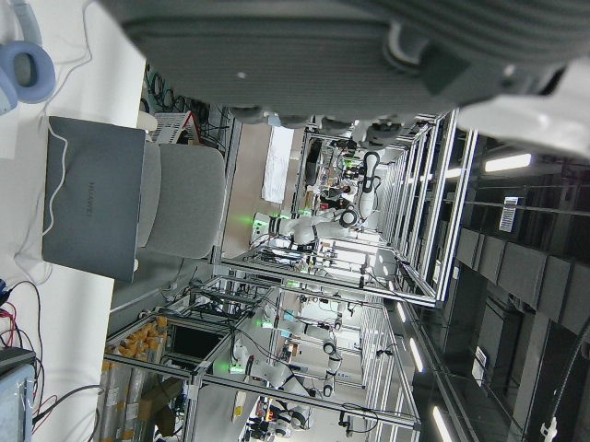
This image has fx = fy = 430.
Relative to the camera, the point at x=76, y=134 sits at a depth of 87 cm.
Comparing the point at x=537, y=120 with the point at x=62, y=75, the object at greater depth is the point at x=62, y=75.
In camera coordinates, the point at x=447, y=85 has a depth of 9 cm.
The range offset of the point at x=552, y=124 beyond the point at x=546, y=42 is 3 cm.
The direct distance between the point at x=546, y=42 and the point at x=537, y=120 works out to 4 cm.
